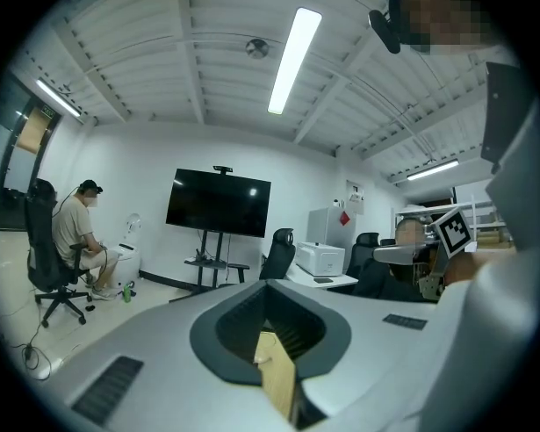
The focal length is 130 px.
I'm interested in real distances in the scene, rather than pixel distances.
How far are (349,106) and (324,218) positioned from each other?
7.734ft

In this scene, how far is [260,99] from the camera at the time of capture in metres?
2.140

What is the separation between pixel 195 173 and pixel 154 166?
4.602 feet

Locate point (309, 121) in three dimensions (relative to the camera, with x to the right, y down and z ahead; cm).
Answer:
(81.2, -195.0, 230.3)

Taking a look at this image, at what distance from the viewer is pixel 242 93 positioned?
2.001 metres

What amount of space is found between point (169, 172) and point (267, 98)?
253.6 centimetres

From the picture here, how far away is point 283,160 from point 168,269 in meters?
3.452

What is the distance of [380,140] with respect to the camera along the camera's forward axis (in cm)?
256.2

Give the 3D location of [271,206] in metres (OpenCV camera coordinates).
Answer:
(0.038, -0.197, 2.801)

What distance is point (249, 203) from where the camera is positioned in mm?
2092

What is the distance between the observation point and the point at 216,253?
83.46 inches

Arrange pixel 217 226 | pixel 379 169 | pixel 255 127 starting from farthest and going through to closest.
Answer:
pixel 379 169
pixel 255 127
pixel 217 226

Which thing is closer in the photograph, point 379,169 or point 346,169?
point 346,169

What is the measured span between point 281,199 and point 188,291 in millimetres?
2708

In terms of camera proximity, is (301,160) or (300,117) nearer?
(300,117)

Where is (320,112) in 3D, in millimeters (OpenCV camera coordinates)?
(944, -1954, 2012)

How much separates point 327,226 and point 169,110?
4420mm

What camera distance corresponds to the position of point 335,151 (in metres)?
3.381

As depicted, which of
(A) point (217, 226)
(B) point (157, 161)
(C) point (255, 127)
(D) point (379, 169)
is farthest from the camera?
(D) point (379, 169)

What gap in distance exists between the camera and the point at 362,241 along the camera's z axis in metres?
2.028

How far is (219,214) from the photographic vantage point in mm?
1979

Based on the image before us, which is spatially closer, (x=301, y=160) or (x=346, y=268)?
(x=346, y=268)

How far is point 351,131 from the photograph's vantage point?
2571 mm
